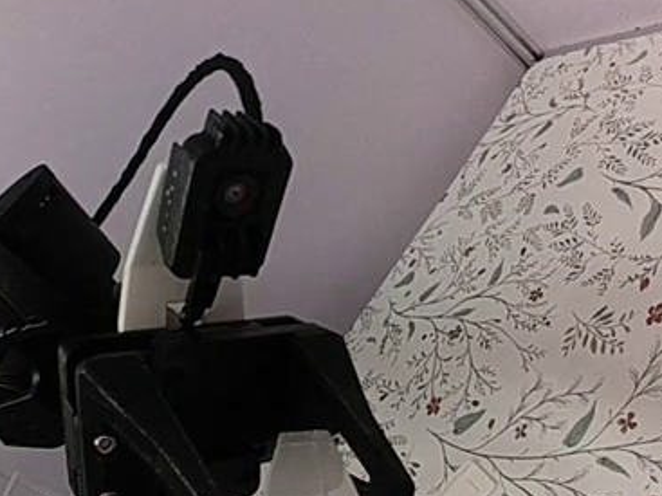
Question: Is the camera closer to point 511,419 than to point 410,9? Reply YES or NO.
Answer: YES

Question: Is the camera closer to point 359,238 than to point 505,453? Reply YES or NO.
Answer: NO

Question: Is the camera closer to point 450,413 than to point 192,31? Reply YES or NO.
Answer: YES

Question: How much distance separates the camera from point 495,92? Roughly is fine.
Answer: approx. 825 millimeters

Question: Distance from point 359,238 to point 495,92? Roughly is fine.
Answer: approx. 288 millimeters

